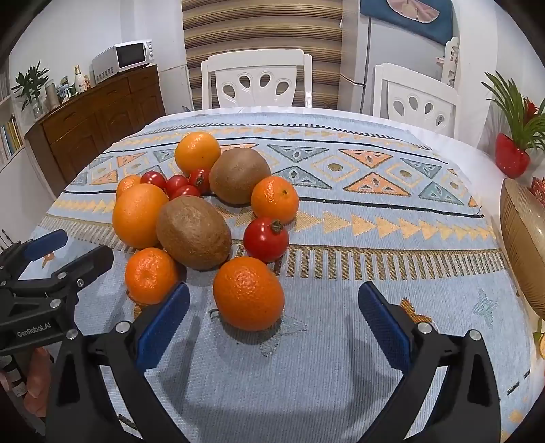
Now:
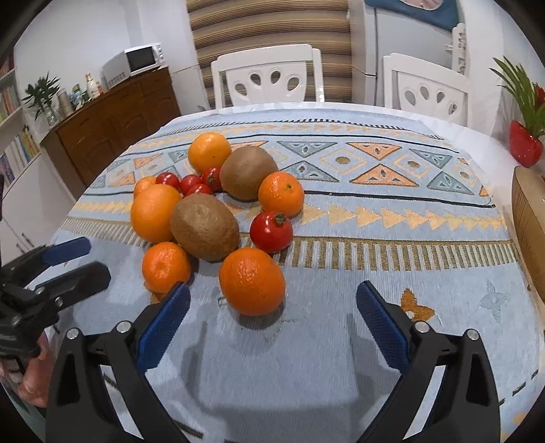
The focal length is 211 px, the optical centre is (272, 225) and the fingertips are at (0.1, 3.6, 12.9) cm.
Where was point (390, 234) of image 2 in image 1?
[385, 243]
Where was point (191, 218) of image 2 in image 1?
[180, 222]
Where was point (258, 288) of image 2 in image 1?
[259, 301]
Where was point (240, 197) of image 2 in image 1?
[231, 201]
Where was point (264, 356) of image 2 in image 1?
[262, 371]
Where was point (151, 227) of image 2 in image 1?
[135, 230]
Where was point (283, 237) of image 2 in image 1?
[279, 245]
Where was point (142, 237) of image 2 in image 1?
[124, 241]
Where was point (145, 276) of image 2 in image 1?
[128, 286]
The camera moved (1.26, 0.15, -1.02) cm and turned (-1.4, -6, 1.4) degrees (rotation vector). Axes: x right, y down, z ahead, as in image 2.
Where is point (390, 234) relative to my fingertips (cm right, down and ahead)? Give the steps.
Match in image 1: (385, 243)
Lens distortion: large, but it mostly cancels out here
Without the rotation = (385, 243) rotated by (1.4, 6, -1.4) degrees = (415, 236)
Disparity in x = 415 − 390 = 25 px
Pixels from centre = 415 − 272 = 143 px
Depth = (focal length × move right − pixels from centre × move ahead) / disparity = (211 × 1.26 − 143 × (-1.02)) / 25 = (265.86 − (-145.86)) / 25 = 411.72 / 25 = 16.5 cm
Right of the camera ≈ 10.4 cm
Down from the camera ≈ 0.8 cm
Offset = (right, down, depth) − fingertips = (10.4, 0.8, 16.5) − (0.1, 3.6, 12.9) = (10.3, -2.8, 3.6) cm
Between the fingers? no
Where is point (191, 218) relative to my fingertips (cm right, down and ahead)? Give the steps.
Match in image 1: (180, 222)
Lens distortion: small
Without the rotation = (180, 222) rotated by (1.4, 6, -1.4) degrees = (205, 219)
Disparity in x = 205 − 191 = 14 px
Pixels from centre = 205 − 272 = -67 px
Depth = (focal length × move right − pixels from centre × move ahead) / disparity = (211 × 1.26 − (-67) × (-1.02)) / 14 = (265.86 − 68.34) / 14 = 197.52 / 14 = 14.1 cm
Right of the camera ≈ -5.8 cm
Down from the camera ≈ -0.5 cm
Offset = (right, down, depth) − fingertips = (-5.8, -0.5, 14.1) − (0.1, 3.6, 12.9) = (-5.9, -4.1, 1.2) cm
Between the fingers? no
